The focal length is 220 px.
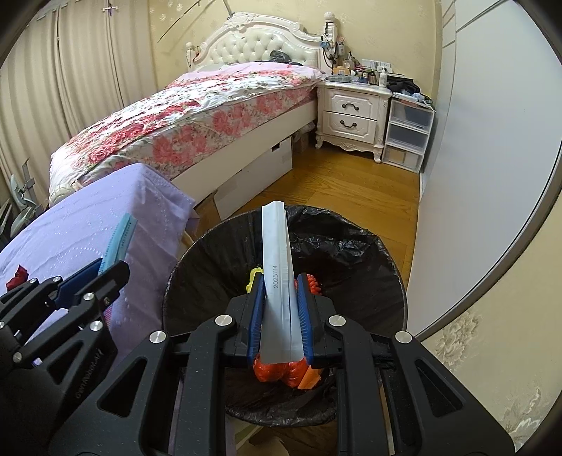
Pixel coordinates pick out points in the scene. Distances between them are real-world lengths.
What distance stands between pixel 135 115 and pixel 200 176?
474 mm

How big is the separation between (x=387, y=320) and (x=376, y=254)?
0.276 ft

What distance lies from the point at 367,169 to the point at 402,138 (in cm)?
36.7

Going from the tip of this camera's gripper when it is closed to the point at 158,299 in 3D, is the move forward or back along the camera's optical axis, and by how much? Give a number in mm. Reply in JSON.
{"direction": "forward", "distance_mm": 76}

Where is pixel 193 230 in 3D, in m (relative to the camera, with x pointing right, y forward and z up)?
(-0.207, 0.476, -0.011)

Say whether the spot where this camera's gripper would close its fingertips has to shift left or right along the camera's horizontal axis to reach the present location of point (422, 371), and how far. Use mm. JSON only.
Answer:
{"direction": "right", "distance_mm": 47}

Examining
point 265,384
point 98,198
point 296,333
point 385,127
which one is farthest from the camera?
point 385,127

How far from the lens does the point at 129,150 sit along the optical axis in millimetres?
509

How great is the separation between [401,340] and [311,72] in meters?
1.56

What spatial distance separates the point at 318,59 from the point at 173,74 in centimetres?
223.4

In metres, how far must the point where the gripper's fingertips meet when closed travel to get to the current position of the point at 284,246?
0.03

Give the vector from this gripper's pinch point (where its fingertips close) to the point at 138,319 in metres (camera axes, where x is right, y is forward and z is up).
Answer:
(-0.125, 0.016, -0.044)

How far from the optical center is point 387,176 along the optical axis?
4.479 feet

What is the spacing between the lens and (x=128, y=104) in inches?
78.38

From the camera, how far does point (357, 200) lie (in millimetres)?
1194

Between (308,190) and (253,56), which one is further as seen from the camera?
(253,56)

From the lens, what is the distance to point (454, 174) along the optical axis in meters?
0.55

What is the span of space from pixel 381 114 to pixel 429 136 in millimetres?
375

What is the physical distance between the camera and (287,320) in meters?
0.10

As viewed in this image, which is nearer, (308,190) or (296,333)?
(296,333)

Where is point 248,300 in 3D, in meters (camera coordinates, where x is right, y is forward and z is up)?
(-0.015, 0.093, -0.033)

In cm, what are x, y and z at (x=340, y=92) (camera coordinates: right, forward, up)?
(41.2, 126.6, 94.0)

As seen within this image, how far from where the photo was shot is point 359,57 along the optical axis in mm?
1317

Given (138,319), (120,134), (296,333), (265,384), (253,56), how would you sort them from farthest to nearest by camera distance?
(253,56) → (120,134) → (265,384) → (138,319) → (296,333)

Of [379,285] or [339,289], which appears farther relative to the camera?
[339,289]

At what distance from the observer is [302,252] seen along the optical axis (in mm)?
290

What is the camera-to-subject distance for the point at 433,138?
45.53 inches
